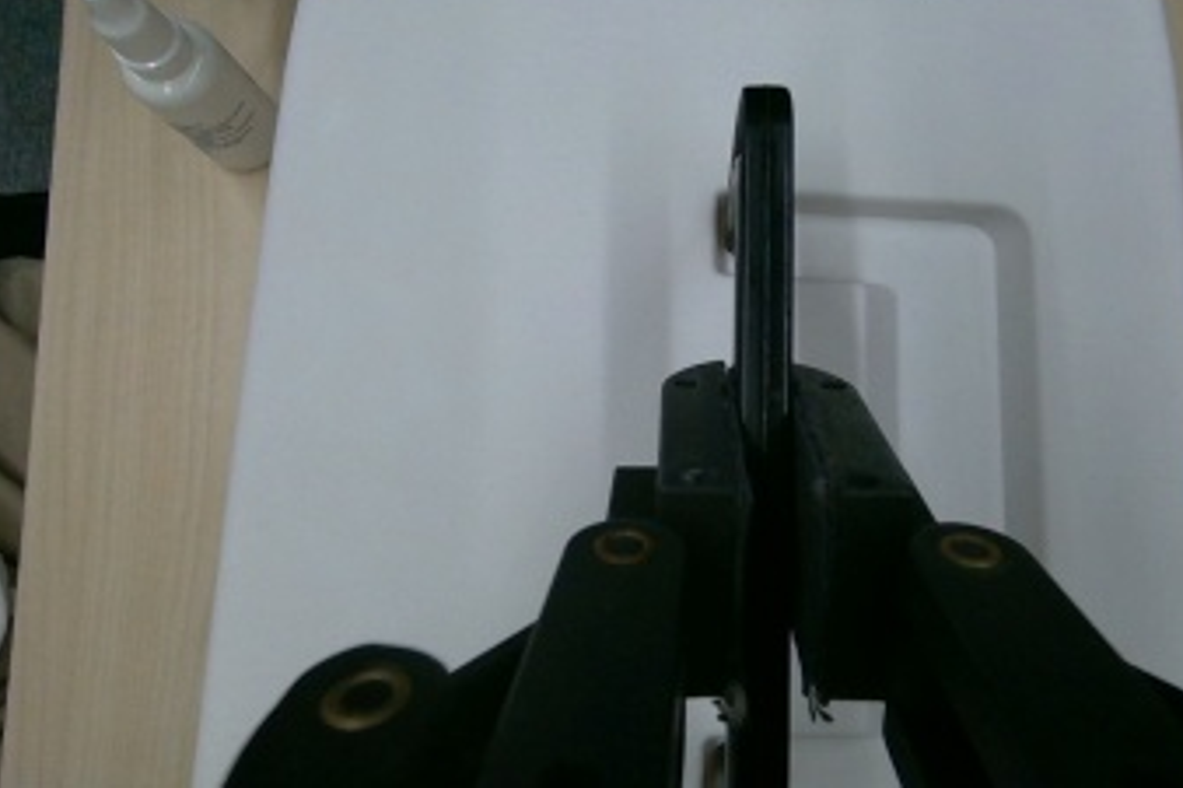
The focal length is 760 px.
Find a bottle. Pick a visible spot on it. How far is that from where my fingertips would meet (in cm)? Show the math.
Where the fingertips would meet: pixel (734, 426), depth ≈ 11.2 cm
Bottle: pixel (187, 78), depth ≈ 23.3 cm
Ahead = object depth − fingertip depth = 23.3 − 11.2 = 12.1 cm
Right of the fingertips ≈ -15.9 cm
Down from the fingertips ≈ -9.8 cm
Distance = √(ahead² + right² + down²) = √(12.1² + (-15.9)² + (-9.8)²) = 22.3 cm
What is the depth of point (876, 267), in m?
0.14
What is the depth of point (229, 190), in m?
0.28
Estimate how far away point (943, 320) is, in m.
0.14
